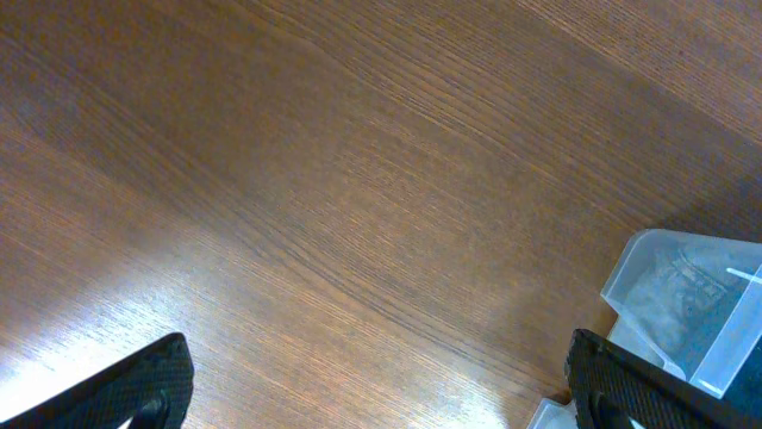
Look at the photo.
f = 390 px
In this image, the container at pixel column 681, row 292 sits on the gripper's right.
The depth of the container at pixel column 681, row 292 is 0.248 meters.
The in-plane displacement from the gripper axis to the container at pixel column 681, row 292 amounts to 0.195 meters to the right and 0.082 meters down.
